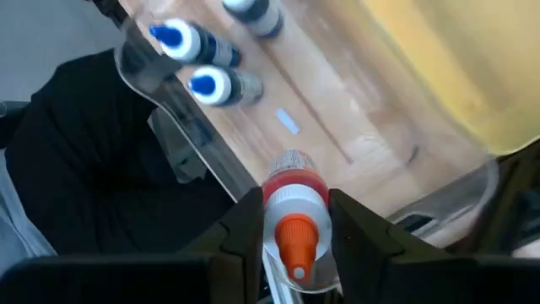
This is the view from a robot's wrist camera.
Prompt: Consider the small sauce bottle located at (x=191, y=46). Is the orange-tipped sauce bottle located at (x=297, y=236) to its right or its left in the image?
Response: right

Prompt: Suppose the orange-tipped sauce bottle located at (x=297, y=236) doesn't move. Would the small sauce bottle located at (x=191, y=46) have to travel farther from the camera or closer to the camera to reach it?
Response: closer

Prompt: which way does the white label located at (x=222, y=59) move in the image to get to the orange-tipped sauce bottle located at (x=297, y=236), up or down?
Response: down

Prompt: The orange-tipped sauce bottle located at (x=297, y=236) doesn't move. Which direction in the frame, up or down, does the small sauce bottle located at (x=191, y=46) have to travel to reach it?
Response: down

